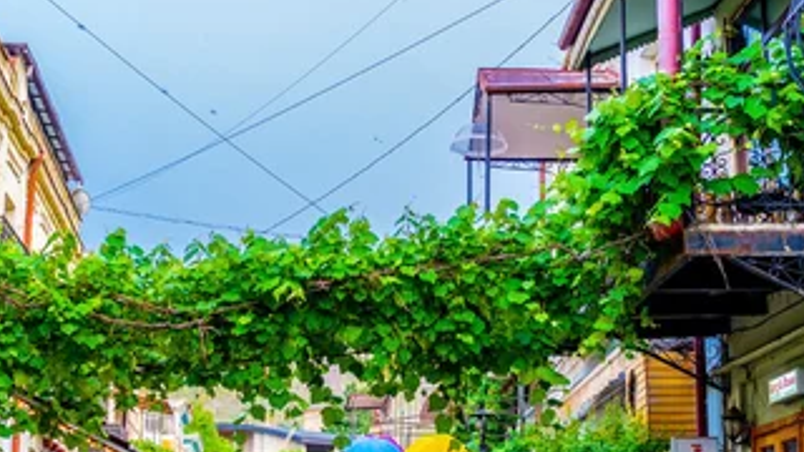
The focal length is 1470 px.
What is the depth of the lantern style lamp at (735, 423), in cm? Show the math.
Opposite edges: (736, 405), (736, 444)
True size ~ 34.2 cm
Size in pixels = 444 - 405 = 39 px
Distance from the camera = focal length * true size / size in pixels = 1470 * 34.2 / 39 = 1289.1 cm
